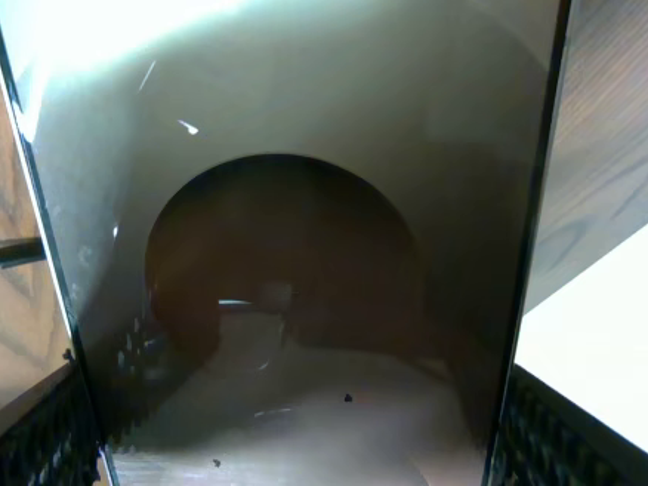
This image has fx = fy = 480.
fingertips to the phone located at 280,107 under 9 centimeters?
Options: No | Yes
Yes
